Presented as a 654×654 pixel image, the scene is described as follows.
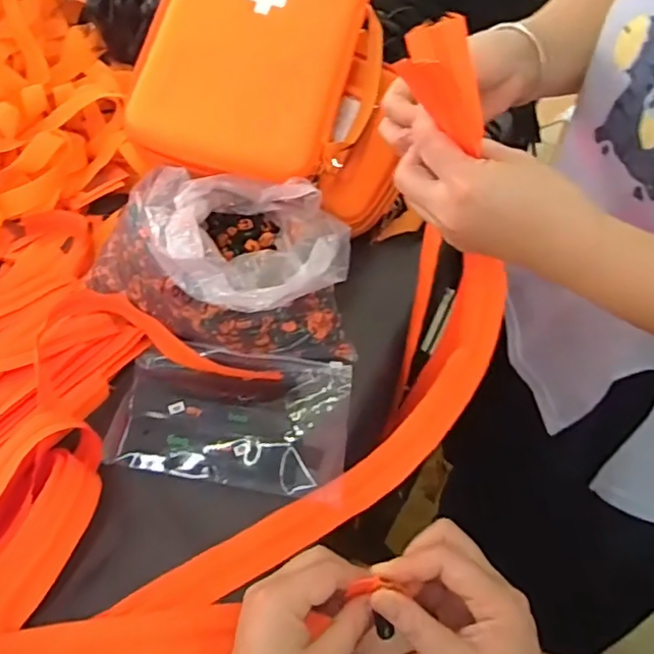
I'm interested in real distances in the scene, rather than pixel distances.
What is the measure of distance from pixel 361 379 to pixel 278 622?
0.837 ft

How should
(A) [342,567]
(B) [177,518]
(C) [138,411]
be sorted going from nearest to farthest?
(A) [342,567] → (B) [177,518] → (C) [138,411]

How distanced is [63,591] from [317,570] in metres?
0.19

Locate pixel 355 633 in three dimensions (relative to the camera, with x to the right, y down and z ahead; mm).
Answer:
(14, 173, 359)

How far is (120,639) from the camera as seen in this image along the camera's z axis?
41.0 cm

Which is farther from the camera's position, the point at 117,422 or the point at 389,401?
the point at 389,401

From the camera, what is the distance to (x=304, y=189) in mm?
501

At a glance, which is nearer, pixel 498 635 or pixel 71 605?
pixel 498 635

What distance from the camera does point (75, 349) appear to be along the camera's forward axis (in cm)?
51.8

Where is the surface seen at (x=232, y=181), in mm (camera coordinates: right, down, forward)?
(-86, -132, 525)

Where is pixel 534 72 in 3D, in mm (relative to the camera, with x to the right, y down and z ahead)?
(152, -189, 445)

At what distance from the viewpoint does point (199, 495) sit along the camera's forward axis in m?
0.47

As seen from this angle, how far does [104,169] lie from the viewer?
27.06 inches

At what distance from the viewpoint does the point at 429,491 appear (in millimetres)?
1041

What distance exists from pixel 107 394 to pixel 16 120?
33.7 cm

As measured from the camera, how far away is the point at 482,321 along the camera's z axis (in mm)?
465

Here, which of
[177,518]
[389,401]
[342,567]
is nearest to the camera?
[342,567]

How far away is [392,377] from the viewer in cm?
59.6

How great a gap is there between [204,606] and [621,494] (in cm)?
35.4

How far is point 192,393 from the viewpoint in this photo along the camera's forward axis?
20.89 inches

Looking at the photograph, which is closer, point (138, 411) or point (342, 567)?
point (342, 567)

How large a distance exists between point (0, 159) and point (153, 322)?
322 millimetres

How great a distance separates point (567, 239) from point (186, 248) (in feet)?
0.82
